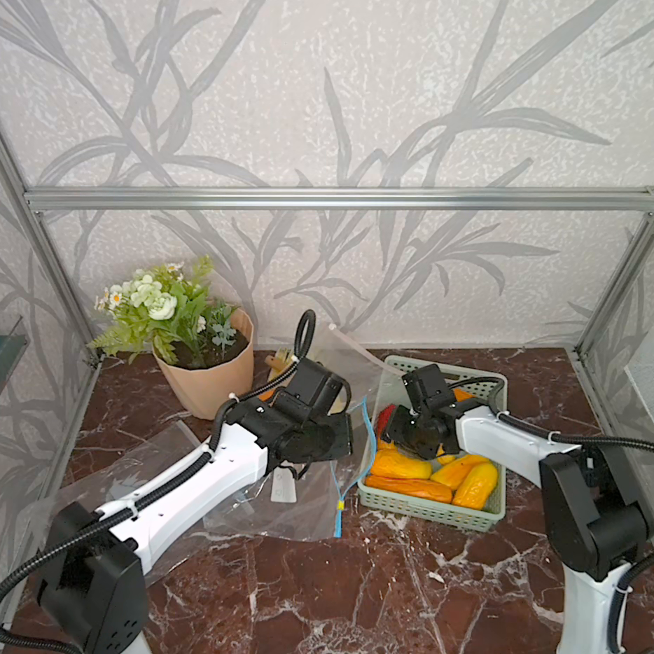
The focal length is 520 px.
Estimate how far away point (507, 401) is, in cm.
102.7
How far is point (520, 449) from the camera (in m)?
0.617
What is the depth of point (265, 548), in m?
0.920
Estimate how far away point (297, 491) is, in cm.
86.8
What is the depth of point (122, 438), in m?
1.072
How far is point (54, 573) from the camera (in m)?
0.463
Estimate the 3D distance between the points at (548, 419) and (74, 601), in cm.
96.7
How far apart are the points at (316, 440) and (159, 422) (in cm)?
52.8
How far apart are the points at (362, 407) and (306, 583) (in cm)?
31.6
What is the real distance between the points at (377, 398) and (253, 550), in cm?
37.3
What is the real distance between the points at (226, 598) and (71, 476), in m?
0.405
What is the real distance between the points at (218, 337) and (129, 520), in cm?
62.1
